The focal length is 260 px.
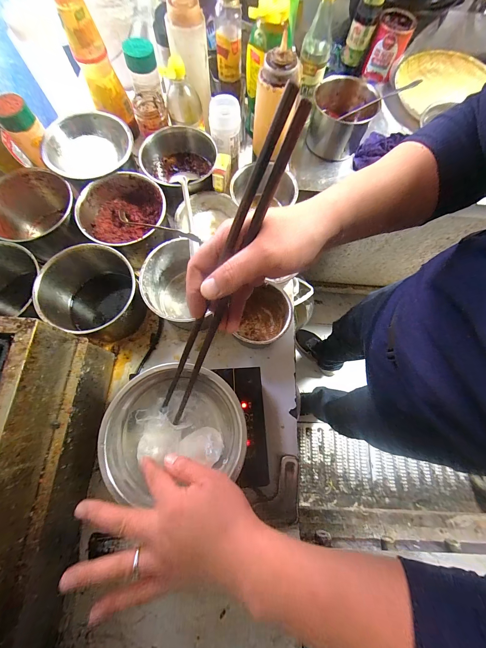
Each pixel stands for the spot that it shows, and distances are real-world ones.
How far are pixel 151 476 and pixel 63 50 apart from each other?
76.6cm

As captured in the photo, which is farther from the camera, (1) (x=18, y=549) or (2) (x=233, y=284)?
(1) (x=18, y=549)

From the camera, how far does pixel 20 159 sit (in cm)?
49.6

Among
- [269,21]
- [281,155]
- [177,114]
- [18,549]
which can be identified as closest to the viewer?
[281,155]

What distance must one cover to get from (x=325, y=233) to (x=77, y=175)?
54.1 centimetres

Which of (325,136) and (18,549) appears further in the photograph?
(325,136)

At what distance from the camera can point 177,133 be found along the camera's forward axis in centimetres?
53.4

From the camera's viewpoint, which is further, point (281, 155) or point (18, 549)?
point (18, 549)

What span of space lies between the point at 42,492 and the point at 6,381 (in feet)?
0.495

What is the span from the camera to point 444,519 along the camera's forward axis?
80.2cm

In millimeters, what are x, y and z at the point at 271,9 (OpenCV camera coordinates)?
(50, -550, 453)

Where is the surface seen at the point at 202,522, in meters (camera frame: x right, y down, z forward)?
(-0.039, 0.189, 0.245)

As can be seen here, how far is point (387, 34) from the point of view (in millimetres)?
716

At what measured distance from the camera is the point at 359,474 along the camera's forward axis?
1174 millimetres

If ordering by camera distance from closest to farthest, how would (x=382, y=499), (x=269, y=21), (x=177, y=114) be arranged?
(x=269, y=21)
(x=177, y=114)
(x=382, y=499)

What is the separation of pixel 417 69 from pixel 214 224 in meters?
0.869

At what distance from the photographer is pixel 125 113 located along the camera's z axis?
0.586m

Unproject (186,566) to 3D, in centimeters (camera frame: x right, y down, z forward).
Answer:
(-5.2, 22.3, 23.8)

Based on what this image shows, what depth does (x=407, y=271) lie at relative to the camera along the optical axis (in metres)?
1.103

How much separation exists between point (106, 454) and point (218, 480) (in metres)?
0.163

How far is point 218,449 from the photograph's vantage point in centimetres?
36.4

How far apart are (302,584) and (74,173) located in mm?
712

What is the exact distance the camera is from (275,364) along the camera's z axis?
504mm
